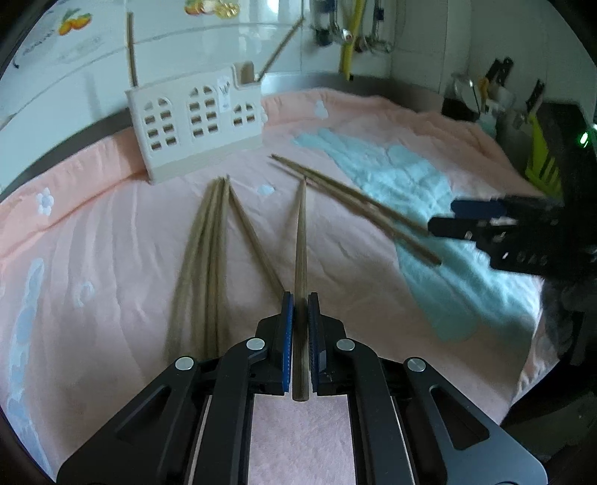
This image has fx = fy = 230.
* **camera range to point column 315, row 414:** 102 mm.
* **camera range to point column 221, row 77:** 233 mm.
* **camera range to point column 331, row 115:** 449 mm.
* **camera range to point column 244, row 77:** 292 mm.
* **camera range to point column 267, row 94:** 361 mm.
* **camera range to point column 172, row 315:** 142 mm.
